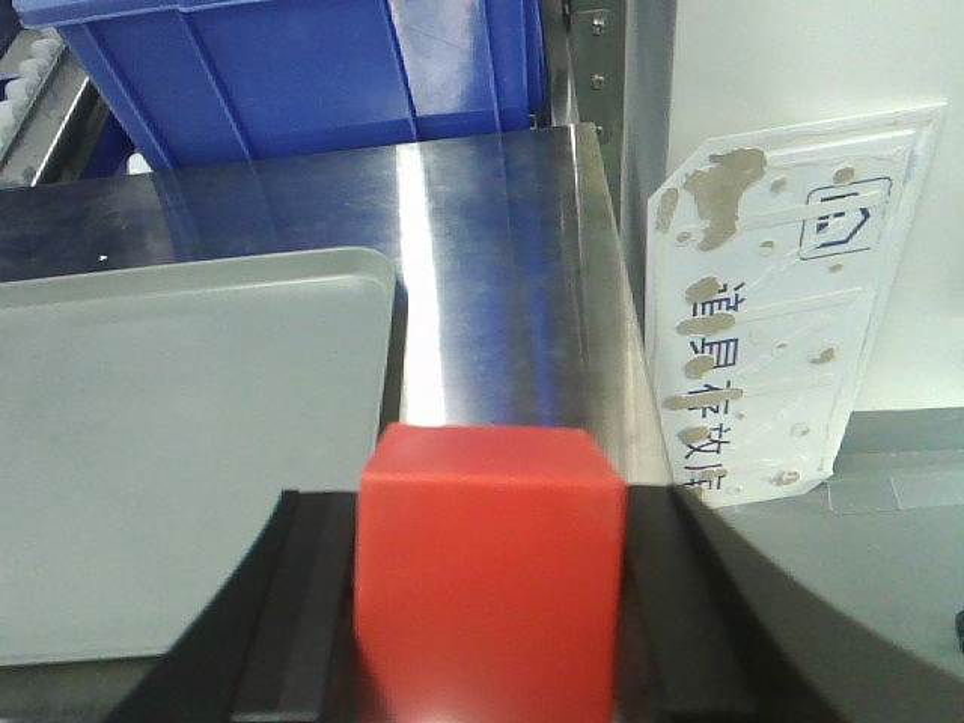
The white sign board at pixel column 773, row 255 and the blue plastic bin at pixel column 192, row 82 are 63.7 cm apart.
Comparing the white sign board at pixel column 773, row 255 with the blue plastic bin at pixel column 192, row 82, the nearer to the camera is the blue plastic bin.
